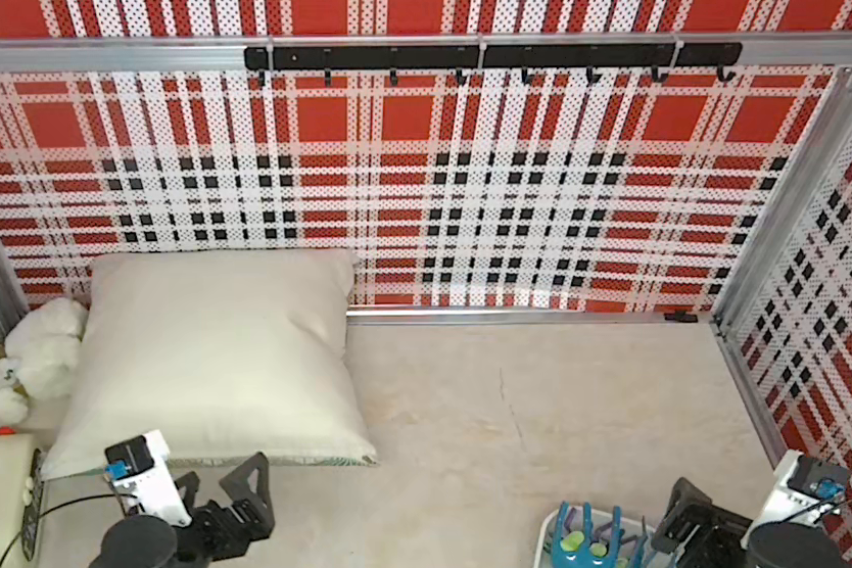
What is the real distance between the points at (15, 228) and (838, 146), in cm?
117.7
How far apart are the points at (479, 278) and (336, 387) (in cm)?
40.2
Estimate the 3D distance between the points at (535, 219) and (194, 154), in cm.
52.3
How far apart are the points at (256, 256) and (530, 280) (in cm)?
46.0
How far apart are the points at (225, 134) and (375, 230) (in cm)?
27.7
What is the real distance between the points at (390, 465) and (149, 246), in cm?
52.3
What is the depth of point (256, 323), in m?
1.01
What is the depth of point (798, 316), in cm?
109.9
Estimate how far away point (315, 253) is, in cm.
118.7
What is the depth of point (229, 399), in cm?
97.8
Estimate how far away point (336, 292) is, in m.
1.14
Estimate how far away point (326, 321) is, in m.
1.08
